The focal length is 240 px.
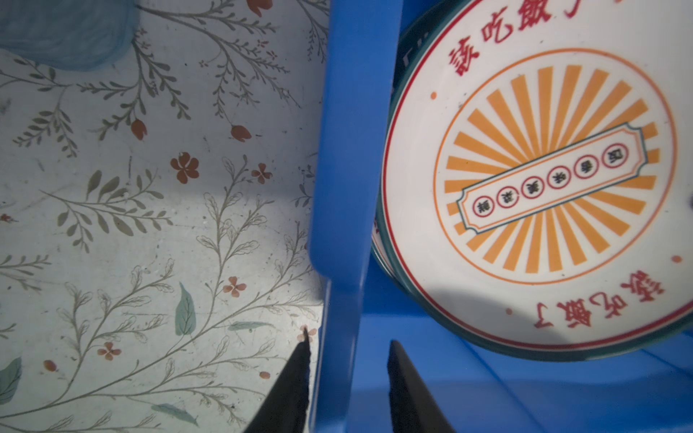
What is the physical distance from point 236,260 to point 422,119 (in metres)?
0.145

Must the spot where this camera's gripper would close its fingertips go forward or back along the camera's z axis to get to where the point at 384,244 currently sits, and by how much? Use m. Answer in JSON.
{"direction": "forward", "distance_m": 0.050}

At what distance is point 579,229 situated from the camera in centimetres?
14.5

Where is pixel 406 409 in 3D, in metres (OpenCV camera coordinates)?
(0.016, 0.049, 0.066)

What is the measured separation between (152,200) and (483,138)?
20.2cm

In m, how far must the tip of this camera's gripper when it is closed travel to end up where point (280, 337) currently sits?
0.105

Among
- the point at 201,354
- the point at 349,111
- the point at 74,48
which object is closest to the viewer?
the point at 349,111

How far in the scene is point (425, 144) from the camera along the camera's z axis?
0.446ft

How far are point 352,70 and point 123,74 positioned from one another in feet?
0.505

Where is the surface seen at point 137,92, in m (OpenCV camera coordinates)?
(-0.123, -0.068, 0.143)

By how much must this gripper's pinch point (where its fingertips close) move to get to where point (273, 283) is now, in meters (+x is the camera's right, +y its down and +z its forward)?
(-0.052, -0.006, 0.080)

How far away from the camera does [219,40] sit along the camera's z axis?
0.147m

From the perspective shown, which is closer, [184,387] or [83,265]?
[83,265]

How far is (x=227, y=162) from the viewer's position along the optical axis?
0.157 meters

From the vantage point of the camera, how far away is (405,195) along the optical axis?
141mm

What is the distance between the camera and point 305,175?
16.8 cm

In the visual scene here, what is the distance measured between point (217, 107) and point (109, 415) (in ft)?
0.687

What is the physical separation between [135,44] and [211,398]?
0.728 ft

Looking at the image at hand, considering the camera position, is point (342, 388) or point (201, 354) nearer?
point (342, 388)

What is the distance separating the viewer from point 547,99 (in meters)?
0.131

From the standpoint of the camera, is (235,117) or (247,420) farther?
(247,420)

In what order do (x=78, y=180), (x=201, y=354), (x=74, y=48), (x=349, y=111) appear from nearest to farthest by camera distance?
(x=349, y=111) → (x=74, y=48) → (x=78, y=180) → (x=201, y=354)

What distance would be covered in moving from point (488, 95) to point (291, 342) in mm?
198

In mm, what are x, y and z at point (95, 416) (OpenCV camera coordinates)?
(-172, 128, 166)

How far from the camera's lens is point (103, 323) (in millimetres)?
158

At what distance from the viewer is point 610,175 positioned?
137 millimetres

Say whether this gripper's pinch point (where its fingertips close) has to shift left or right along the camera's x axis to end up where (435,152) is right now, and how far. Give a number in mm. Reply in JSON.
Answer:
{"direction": "right", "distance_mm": 51}
